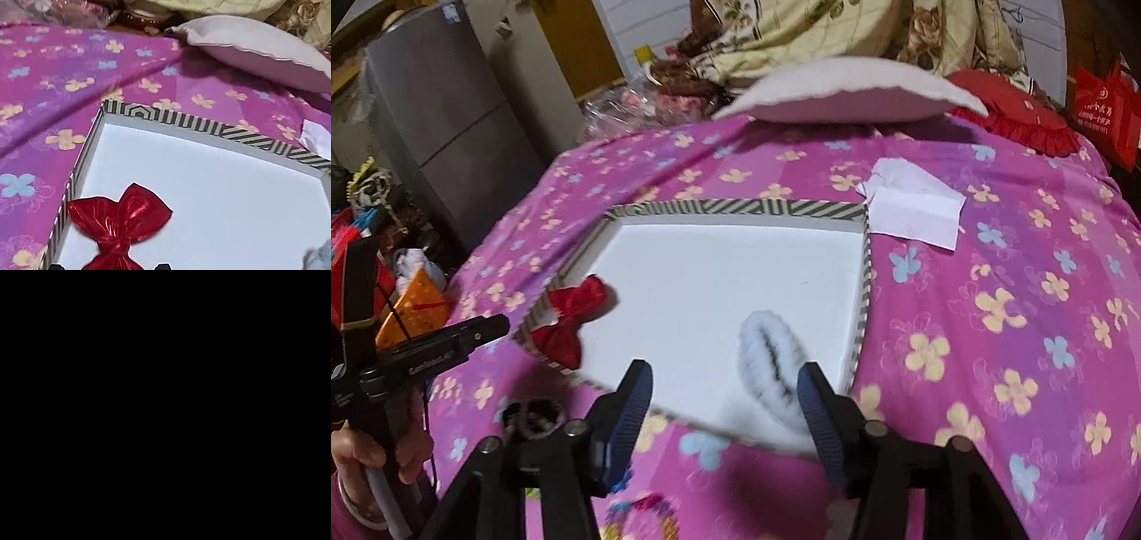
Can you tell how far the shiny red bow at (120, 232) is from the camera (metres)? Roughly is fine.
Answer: 0.21 m
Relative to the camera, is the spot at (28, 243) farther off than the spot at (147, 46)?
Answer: no
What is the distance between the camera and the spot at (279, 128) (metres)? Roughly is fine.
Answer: 0.45 m
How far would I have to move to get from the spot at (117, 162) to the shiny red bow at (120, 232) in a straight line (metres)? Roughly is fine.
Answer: 0.10 m
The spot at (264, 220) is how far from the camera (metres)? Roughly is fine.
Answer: 0.28 m
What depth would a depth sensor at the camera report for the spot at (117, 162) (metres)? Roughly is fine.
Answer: 0.29 m
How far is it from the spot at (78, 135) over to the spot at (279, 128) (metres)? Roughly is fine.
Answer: 0.33 m
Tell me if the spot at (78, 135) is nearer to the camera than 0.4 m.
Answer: yes
